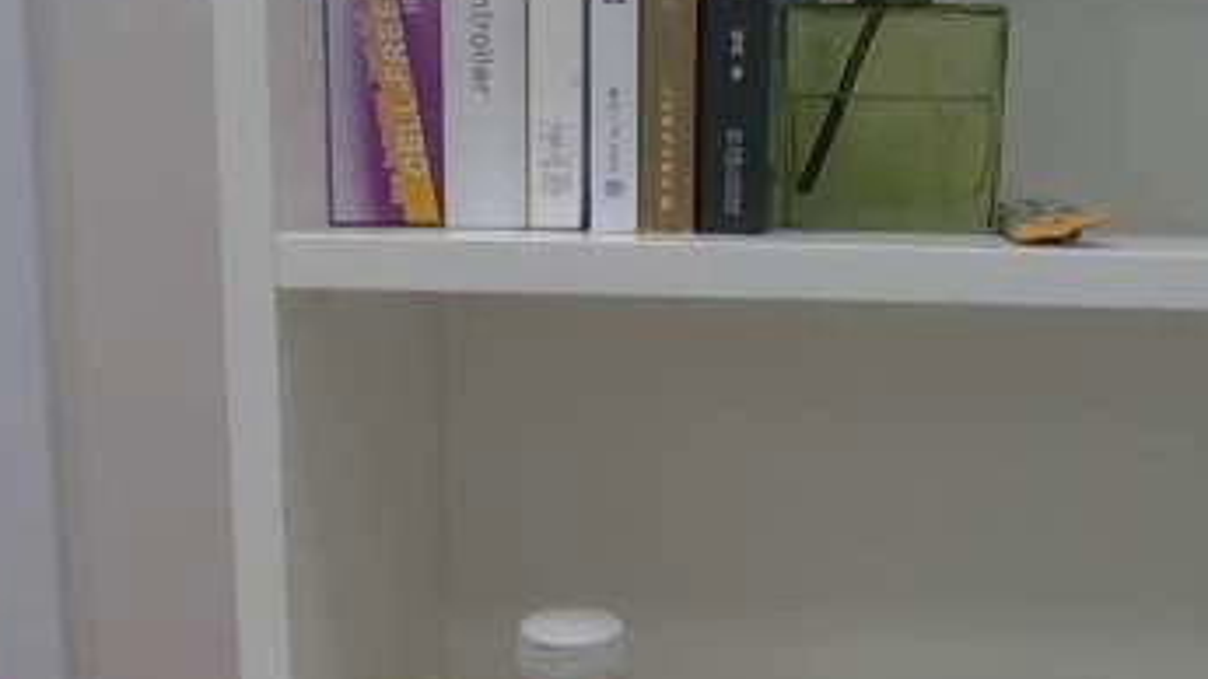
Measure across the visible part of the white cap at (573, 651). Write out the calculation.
Actual size ~ 3.8 cm
Opposite edges: (519, 651), (625, 651)
Size in the image = 625 - 519 = 106 px
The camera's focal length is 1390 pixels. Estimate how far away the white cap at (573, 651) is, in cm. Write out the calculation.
Depth = focal length * actual size / size in the image = 1390 * 3.8 / 106 = 49.8 cm
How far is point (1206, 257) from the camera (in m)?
0.451
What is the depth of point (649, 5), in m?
0.487
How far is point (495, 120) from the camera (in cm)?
50.2
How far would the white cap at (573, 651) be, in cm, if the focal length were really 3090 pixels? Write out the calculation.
Depth = focal length * actual size / size in the image = 3090 * 3.8 / 106 = 110.8 cm
